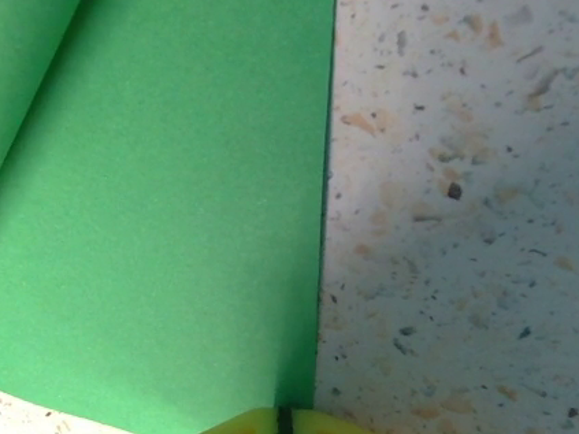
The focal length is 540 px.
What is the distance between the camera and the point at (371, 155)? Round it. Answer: 0.07 m.
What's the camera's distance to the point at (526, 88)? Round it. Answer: 0.06 m.
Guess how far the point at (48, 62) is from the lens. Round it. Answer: 0.08 m.
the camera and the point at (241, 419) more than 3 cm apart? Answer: Yes.
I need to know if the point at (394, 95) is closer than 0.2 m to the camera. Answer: Yes.
